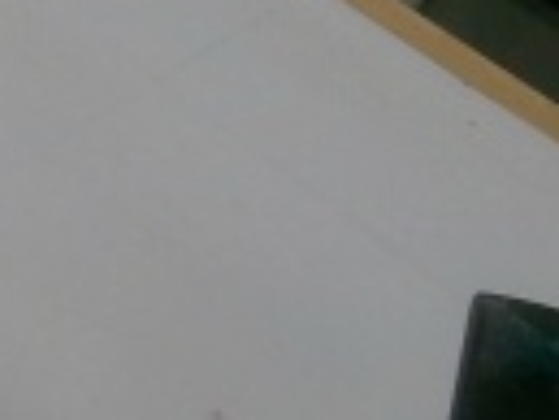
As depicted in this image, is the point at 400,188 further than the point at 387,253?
Yes

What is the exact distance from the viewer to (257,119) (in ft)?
1.100

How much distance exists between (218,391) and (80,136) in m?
0.093

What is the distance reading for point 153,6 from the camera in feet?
1.186

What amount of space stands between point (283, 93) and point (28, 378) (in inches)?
7.28

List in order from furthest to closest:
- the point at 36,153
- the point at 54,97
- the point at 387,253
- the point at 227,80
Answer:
the point at 227,80 → the point at 387,253 → the point at 54,97 → the point at 36,153

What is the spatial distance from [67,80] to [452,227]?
0.139 m

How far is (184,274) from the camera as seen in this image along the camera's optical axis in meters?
0.254

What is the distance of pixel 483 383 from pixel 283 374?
5.90 inches

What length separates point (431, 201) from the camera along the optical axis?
0.349m

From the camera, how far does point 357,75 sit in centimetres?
39.9

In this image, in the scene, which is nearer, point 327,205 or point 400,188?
point 327,205

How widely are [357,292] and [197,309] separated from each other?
0.060 meters

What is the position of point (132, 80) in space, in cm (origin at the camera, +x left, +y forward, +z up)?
(4.8, 31.5, 4.3)

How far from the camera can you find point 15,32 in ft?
0.992

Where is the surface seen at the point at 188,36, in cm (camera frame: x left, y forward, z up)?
(3.4, 35.6, 6.3)

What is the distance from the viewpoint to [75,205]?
0.830 feet

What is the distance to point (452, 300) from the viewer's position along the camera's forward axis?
310 millimetres

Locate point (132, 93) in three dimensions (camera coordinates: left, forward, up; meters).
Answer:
(0.048, 0.309, 0.038)

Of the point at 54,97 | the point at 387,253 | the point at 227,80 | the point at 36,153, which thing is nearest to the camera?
the point at 36,153

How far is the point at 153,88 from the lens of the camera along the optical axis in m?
0.318

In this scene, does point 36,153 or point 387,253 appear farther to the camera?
point 387,253

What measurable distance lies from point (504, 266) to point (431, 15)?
144.3 centimetres
